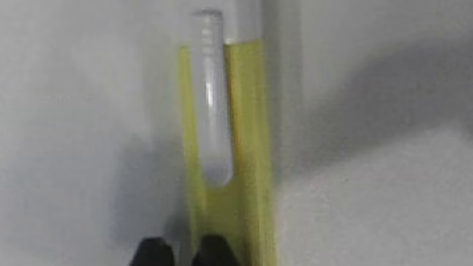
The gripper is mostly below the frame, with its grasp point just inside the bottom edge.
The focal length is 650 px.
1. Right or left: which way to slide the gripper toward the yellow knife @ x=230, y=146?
right
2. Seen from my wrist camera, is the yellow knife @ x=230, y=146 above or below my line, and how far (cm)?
up: 1.9 centimeters
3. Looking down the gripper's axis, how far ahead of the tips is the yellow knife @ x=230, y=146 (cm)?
approximately 0.8 centimeters
